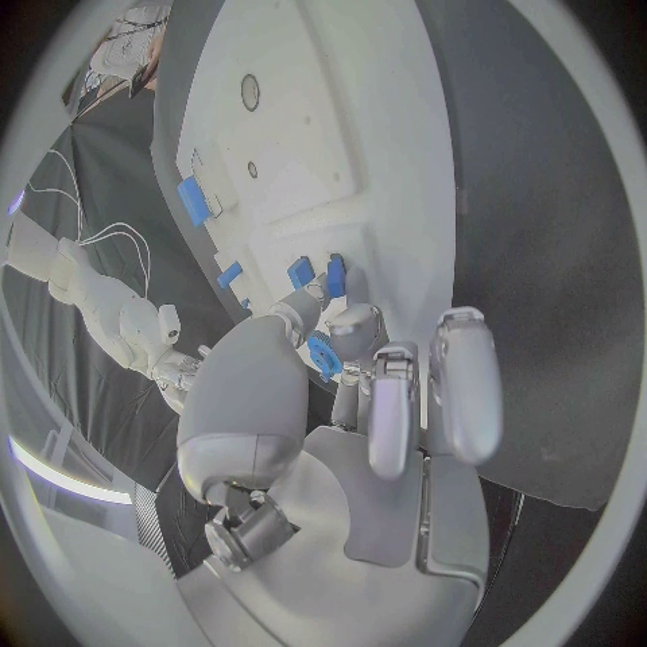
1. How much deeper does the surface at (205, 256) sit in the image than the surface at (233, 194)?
25.0 cm
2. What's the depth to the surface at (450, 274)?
8.8 cm
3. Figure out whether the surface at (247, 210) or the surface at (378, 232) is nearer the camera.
the surface at (378, 232)
